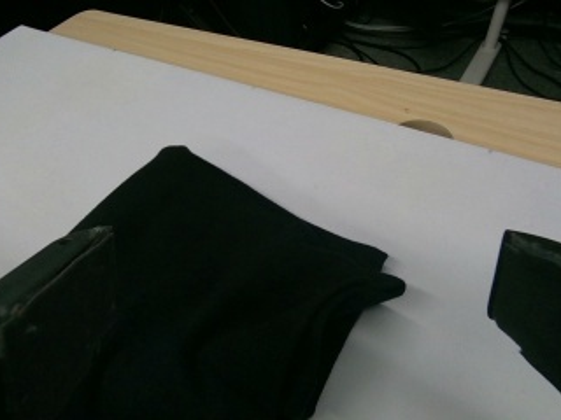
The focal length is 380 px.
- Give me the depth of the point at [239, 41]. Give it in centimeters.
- About 44.4 cm from the camera.
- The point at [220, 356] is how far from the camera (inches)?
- 6.5 in.
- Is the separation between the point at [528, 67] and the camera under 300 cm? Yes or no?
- Yes.
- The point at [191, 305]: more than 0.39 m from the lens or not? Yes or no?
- No.
